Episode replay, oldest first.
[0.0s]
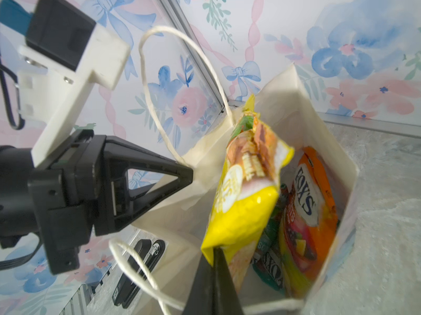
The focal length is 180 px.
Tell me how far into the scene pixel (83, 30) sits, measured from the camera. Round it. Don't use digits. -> Ten centimetres.
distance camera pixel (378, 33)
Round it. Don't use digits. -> Twenty-seven centimetres.
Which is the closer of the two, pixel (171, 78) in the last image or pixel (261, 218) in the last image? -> Pixel (261, 218) in the last image.
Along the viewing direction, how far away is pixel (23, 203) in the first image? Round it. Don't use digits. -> Eleven centimetres.
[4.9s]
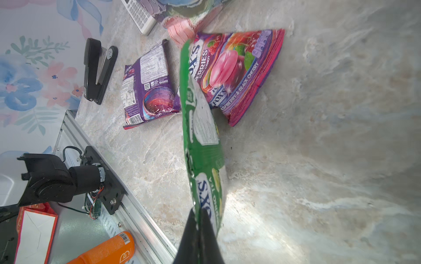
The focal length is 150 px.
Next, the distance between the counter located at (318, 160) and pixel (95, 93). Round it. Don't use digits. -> Fifty-one centimetres.
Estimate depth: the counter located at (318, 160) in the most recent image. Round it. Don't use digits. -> Eighteen centimetres.
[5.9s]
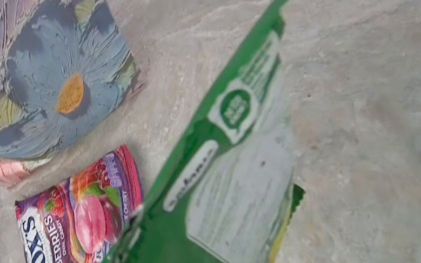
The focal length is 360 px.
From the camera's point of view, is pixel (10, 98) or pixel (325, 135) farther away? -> Pixel (325, 135).
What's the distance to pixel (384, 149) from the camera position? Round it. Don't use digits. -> Thirty-nine centimetres.
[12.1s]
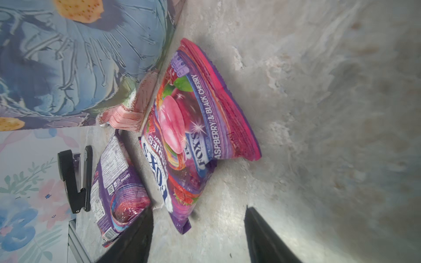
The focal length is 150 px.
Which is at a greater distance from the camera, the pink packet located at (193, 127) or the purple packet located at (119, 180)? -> The purple packet.
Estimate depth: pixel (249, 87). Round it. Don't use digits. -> Fourteen centimetres.
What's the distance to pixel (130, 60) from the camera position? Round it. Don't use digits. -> Fifteen centimetres.
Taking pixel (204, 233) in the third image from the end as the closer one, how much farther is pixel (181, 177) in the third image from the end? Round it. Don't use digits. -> Twenty-one centimetres.
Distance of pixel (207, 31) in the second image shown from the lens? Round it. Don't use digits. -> Twenty-seven centimetres.
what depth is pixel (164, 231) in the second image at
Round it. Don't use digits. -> Twenty-eight centimetres.
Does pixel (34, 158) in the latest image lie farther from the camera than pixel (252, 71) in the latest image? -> Yes.
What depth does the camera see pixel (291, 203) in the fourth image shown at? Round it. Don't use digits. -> Eleven centimetres.
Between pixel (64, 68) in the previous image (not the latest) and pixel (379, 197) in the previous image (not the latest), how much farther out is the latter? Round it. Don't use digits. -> Nine centimetres.
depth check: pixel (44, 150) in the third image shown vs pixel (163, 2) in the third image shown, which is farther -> Pixel (163, 2) in the third image shown.
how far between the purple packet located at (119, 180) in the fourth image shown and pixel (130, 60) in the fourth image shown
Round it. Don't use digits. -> Seventeen centimetres.
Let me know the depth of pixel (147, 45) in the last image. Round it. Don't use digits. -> Sixteen centimetres.
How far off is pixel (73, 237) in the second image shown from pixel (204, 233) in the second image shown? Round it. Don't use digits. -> Fifty-nine centimetres.
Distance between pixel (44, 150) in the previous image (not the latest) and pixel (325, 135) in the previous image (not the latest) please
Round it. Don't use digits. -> Twenty-six centimetres.
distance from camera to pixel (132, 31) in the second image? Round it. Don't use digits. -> Thirty-eight centimetres.
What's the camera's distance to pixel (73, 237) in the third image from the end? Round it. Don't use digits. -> Forty-four centimetres.
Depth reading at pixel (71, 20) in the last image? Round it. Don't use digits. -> Eleven centimetres.
